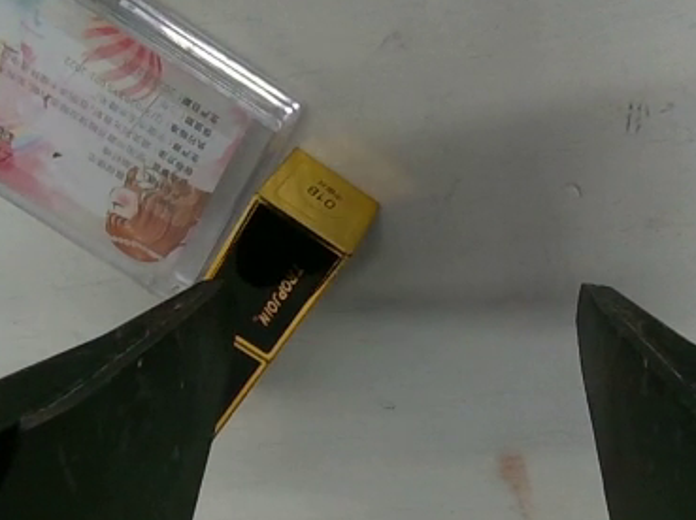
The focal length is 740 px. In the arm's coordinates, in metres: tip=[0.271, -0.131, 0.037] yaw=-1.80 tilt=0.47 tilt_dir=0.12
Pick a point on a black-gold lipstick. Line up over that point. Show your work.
Black-gold lipstick: at (285, 285)
Spot straight below the gripper: (423, 249)
Offset right in the picture ≈ -0.025 m
Offset up in the picture ≈ 0.000 m
Picture right, in the arm's axes = (cos(yaw), sin(yaw)) = (cos(-1.80), sin(-1.80)) = (-0.227, -0.974)
Picture up, in the arm's axes = (-sin(yaw), cos(yaw)) = (0.974, -0.227)
Move = offset right * picture right + offset up * picture up = -0.025 * (-0.227, -0.974) + 0.000 * (0.974, -0.227) = (0.006, 0.024) m
Goal = tip + move = (0.271, -0.131) + (0.006, 0.024) = (0.277, -0.107) m
Distance to move = sqrt(0.006^2 + 0.024^2) = 0.025 m
Already lined up (within 0.02 m)? 0.025 >= 0.02, so no
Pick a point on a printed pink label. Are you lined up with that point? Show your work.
Printed pink label: at (48, 78)
Spot straight below the gripper: (423, 249)
Offset right in the picture ≈ -0.074 m
Offset up in the picture ≈ 0.041 m
Picture right, in the arm's axes = (cos(yaw), sin(yaw)) = (cos(-1.80), sin(-1.80)) = (-0.227, -0.974)
Picture up, in the arm's axes = (-sin(yaw), cos(yaw)) = (0.974, -0.227)
Move = offset right * picture right + offset up * picture up = -0.074 * (-0.227, -0.974) + 0.041 * (0.974, -0.227) = (0.057, 0.063) m
Goal = tip + move = (0.271, -0.131) + (0.057, 0.063) = (0.328, -0.068) m
Distance to move = sqrt(0.057^2 + 0.063^2) = 0.085 m
Lined up (within 0.02 m)? 0.085 >= 0.02, so no
